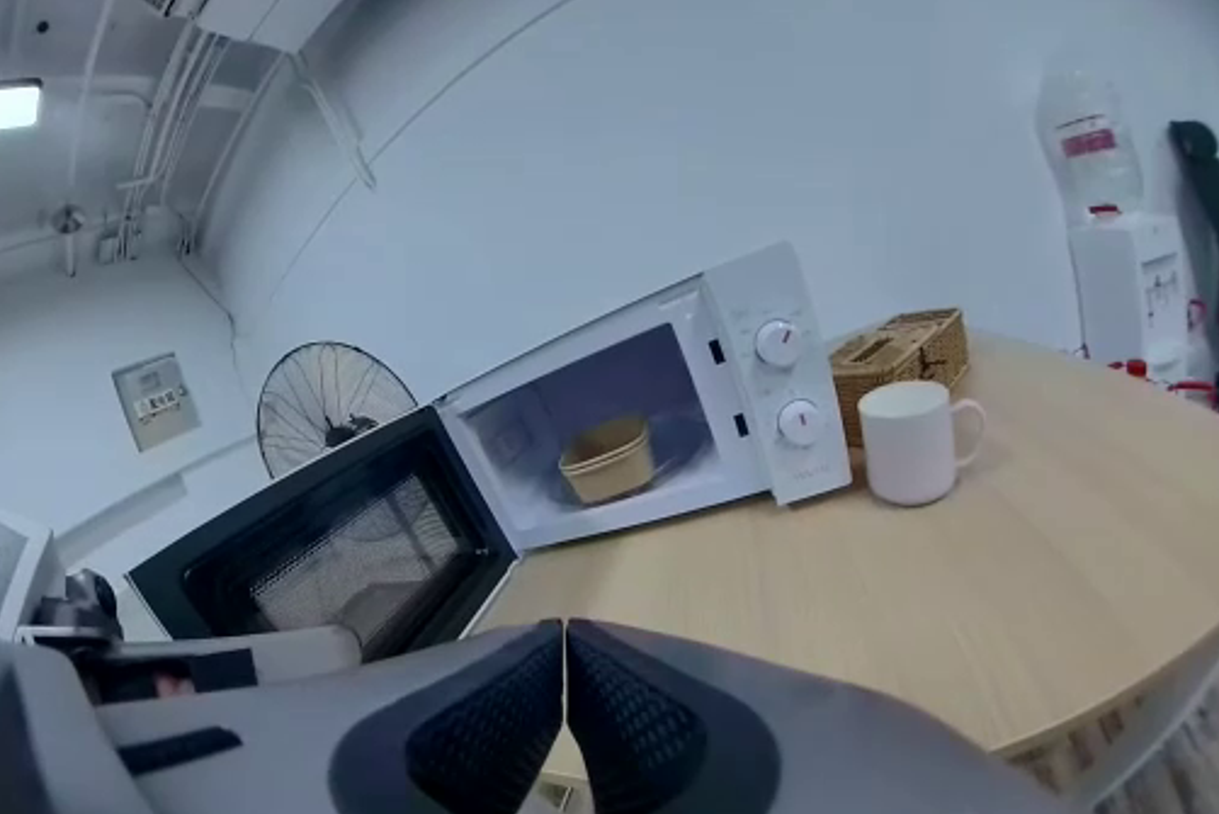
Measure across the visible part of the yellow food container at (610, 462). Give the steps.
Physical size ~ 11.1 cm
Edge pixels: (567, 482), (647, 442)
Size in pixels = sqrt((647 - 567)**2 + (482 - 442)**2) = 89 px
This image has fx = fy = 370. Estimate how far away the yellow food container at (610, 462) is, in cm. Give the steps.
Depth = focal length * physical size / size in pixels = 370 * 11.1 / 89 = 46.1 cm
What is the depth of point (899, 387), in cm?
27.8
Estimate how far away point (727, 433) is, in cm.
37.3
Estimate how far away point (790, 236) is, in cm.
83.7
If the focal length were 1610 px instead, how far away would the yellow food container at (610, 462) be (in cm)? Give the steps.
Depth = focal length * physical size / size in pixels = 1610 * 11.1 / 89 = 200.8 cm
